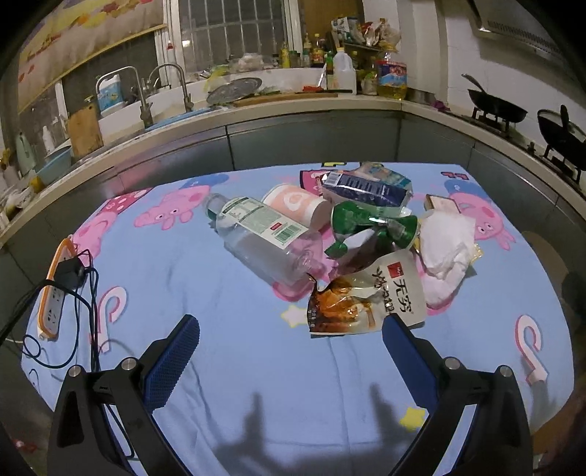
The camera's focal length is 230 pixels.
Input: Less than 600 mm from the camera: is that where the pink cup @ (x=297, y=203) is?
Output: Yes.
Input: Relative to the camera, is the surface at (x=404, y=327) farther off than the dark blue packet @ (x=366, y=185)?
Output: No.
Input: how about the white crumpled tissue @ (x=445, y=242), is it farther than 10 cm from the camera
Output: Yes.
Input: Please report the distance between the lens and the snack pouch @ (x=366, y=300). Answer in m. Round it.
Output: I'd estimate 0.21 m.
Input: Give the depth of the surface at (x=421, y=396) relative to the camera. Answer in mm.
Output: Its depth is about 62 mm.
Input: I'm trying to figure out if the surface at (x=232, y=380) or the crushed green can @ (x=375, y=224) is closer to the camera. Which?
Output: It's the surface at (x=232, y=380).
